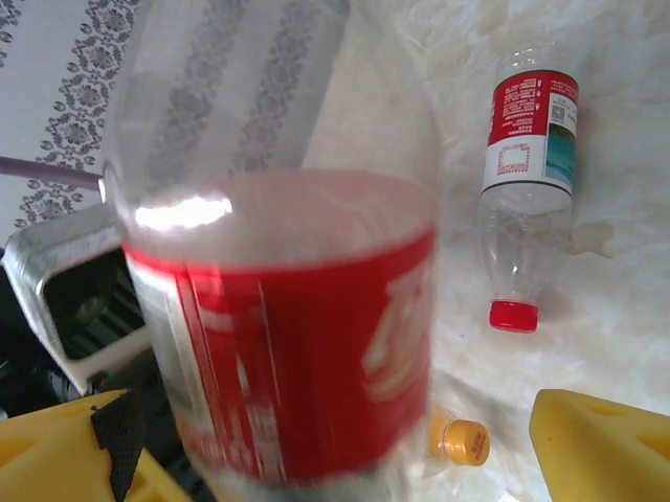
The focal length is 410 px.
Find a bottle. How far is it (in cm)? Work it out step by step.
Location: (529, 173)
Edge pixels: (483, 184), (571, 190)
Apparent size = √((571 − 483)² + (190 − 184)²) = 88 px
Real size ≈ 6.0 cm
Depth = focal length × real size ÷ apparent size = 410 × 6.0 ÷ 88 = 28.0 cm
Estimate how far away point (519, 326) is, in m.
0.278
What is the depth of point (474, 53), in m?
0.447
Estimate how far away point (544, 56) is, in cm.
30.9
